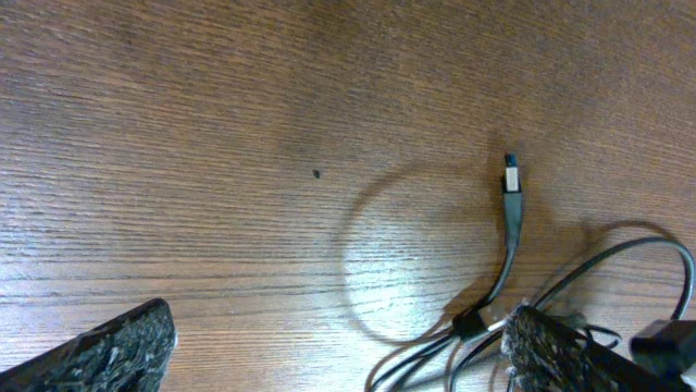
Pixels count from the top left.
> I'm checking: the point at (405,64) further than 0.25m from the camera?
no
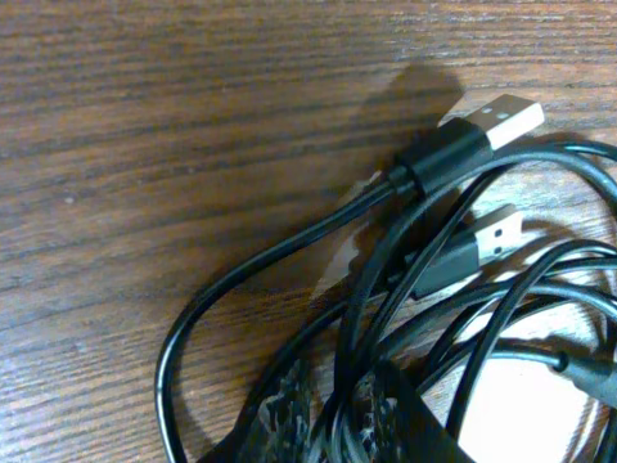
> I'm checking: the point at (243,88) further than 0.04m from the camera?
yes
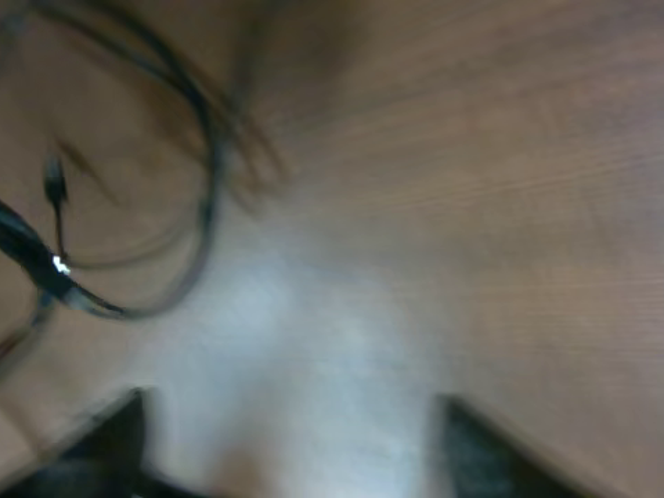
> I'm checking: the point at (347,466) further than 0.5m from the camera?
no
